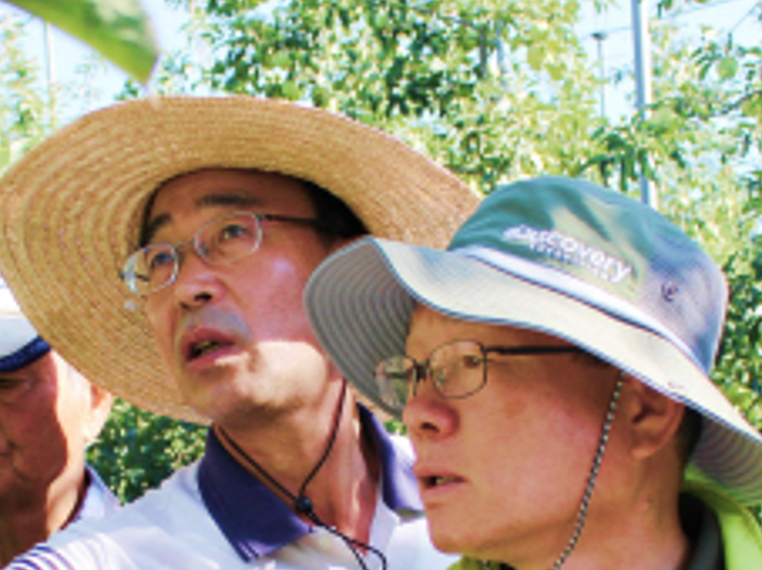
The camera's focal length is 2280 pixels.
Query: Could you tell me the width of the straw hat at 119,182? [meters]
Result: 0.36m
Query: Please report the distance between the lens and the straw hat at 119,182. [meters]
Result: 1.92m
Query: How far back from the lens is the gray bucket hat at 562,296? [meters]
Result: 1.55m
